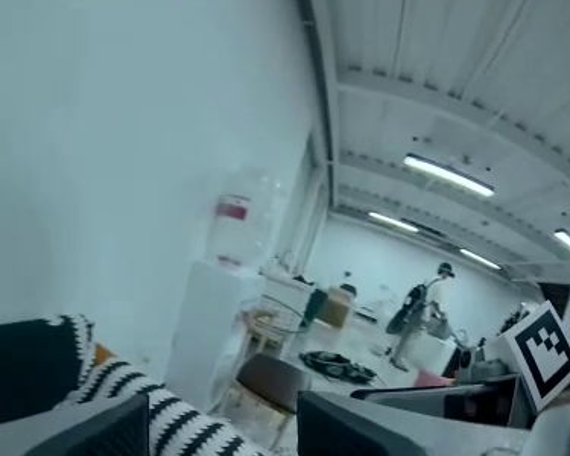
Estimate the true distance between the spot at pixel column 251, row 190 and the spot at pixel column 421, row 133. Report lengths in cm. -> Around 286cm
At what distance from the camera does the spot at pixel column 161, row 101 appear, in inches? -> Around 27in
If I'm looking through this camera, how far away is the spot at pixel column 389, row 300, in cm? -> Around 555cm
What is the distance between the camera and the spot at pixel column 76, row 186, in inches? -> Around 18in
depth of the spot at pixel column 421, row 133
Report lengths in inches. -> Around 115in
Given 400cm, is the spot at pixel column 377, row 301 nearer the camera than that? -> No
